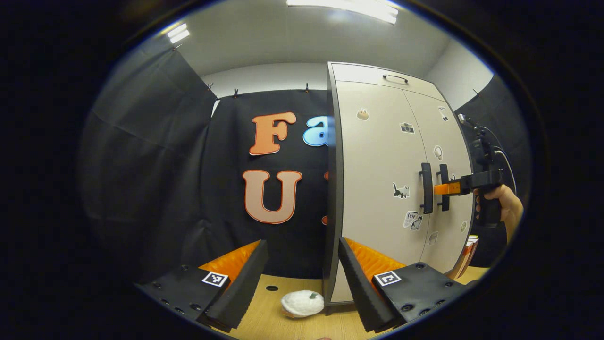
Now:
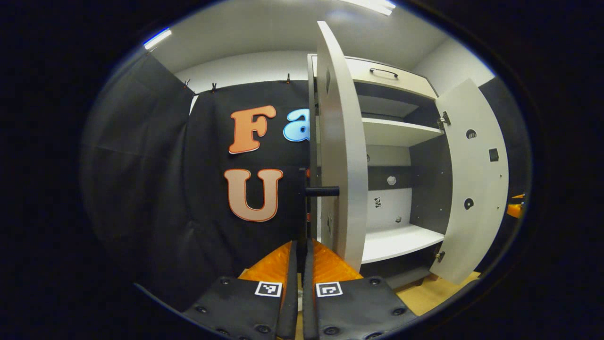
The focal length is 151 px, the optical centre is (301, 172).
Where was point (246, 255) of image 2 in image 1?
hidden
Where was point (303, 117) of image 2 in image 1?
[321, 123]
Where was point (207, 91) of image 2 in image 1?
[229, 97]
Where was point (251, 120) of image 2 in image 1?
[272, 124]
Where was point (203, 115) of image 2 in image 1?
[225, 119]
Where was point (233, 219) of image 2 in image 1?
[247, 221]
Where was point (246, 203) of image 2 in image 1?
[262, 205]
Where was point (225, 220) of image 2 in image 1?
[238, 222]
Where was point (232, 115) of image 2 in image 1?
[253, 119]
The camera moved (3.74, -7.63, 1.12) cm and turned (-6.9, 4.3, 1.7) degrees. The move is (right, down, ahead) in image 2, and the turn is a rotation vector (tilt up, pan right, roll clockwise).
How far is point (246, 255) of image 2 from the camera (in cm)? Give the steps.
In image 1: hidden, so can't triangulate
Estimated depth ≈ 77.2 cm
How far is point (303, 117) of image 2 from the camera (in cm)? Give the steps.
In image 1: (321, 123)
Lens distortion: too large to triangulate
Estimated depth ≈ 77.1 cm
